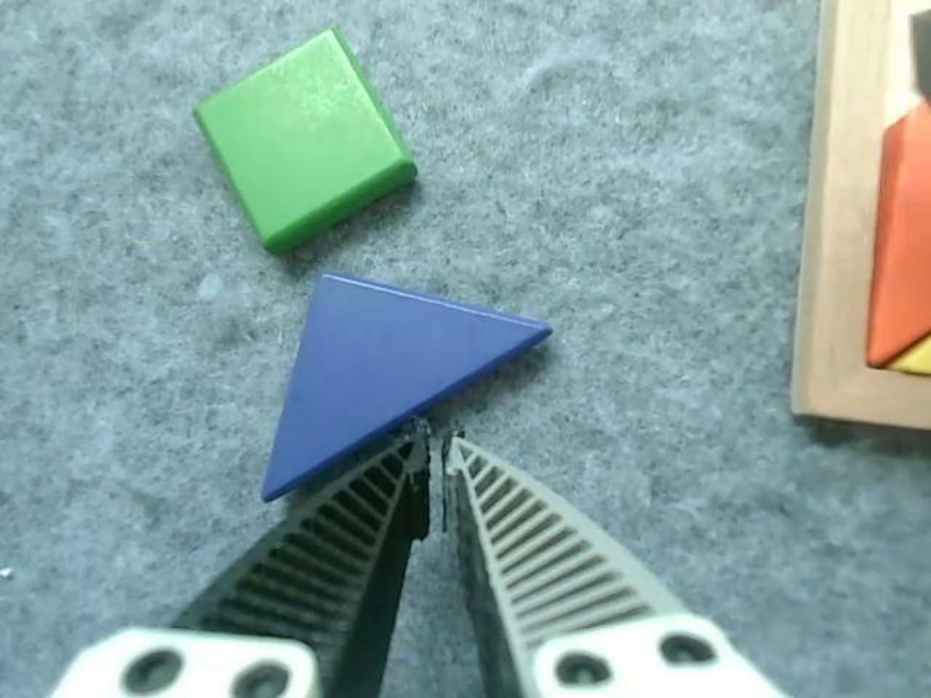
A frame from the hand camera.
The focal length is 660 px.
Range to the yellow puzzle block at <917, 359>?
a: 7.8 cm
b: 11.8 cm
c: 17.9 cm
b
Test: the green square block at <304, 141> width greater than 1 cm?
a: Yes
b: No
a
